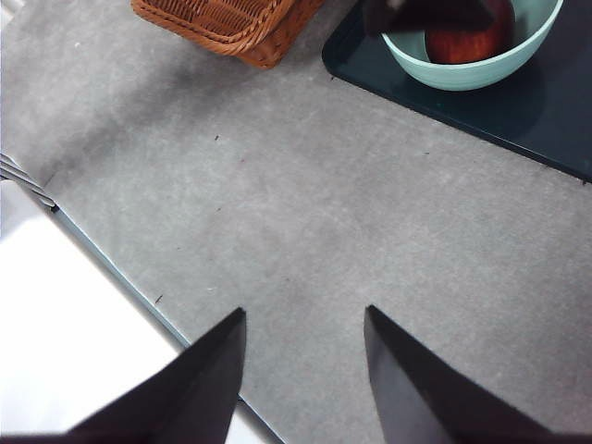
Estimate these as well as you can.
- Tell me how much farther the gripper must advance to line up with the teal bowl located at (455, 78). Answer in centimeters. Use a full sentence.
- The fingertips would draw level with the teal bowl located at (455, 78) after a forward move of 19 centimeters.
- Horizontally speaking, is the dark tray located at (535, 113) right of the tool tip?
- yes
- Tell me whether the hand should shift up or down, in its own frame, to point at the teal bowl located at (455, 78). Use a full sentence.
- In the end effector's frame, the vertical direction toward the teal bowl located at (455, 78) is up.
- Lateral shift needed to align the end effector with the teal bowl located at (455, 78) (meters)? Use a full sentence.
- The left-right offset of the teal bowl located at (455, 78) with respect to the end effector is 0.10 meters to the right.
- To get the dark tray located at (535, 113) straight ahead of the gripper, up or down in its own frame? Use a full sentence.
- In the gripper's frame, pointing straight at the dark tray located at (535, 113) requires the gripper to move up.
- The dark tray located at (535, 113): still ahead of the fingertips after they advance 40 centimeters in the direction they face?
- no
